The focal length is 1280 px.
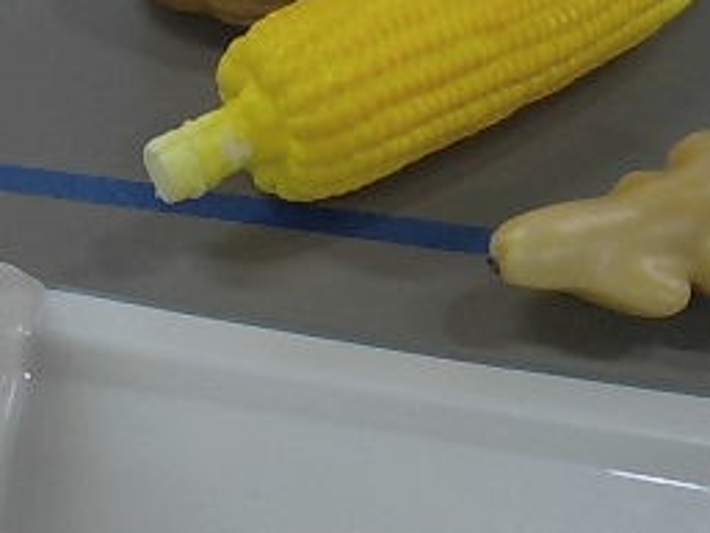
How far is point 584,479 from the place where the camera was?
0.986 feet

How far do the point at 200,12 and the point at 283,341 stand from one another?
0.123 metres

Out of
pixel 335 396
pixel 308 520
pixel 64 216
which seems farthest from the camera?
pixel 64 216

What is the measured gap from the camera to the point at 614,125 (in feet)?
1.265

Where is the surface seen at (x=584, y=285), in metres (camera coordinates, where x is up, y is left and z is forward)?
(-0.005, -0.056, 0.321)

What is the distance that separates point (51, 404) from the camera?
0.297m

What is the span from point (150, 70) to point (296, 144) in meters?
0.078

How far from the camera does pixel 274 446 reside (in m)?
0.296

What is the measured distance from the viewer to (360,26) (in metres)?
0.329

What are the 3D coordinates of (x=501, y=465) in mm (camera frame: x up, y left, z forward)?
(-46, -34, 300)

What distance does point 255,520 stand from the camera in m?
0.283

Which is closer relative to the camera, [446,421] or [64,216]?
[446,421]

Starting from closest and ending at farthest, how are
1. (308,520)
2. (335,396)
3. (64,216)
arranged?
1. (308,520)
2. (335,396)
3. (64,216)

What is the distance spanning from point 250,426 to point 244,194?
0.077 metres

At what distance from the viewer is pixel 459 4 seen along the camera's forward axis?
0.342m

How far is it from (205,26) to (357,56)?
0.284ft

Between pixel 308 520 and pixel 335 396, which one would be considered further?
pixel 335 396

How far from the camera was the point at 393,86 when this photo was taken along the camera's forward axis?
1.077 feet

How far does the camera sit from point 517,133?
1.243ft

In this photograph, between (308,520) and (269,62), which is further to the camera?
(269,62)

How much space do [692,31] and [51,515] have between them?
0.839ft

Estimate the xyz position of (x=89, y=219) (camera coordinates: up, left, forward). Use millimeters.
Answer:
(13, 70, 339)

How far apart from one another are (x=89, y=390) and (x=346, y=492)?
0.066 metres
